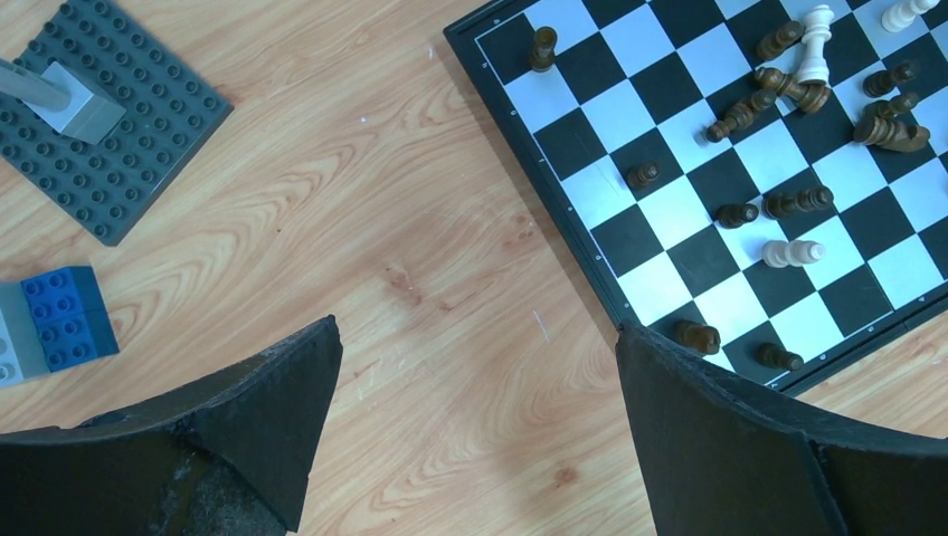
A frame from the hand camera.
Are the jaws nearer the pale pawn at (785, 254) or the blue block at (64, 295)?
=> pale pawn
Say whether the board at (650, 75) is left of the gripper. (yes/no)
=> No.
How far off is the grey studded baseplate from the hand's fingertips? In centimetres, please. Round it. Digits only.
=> 32
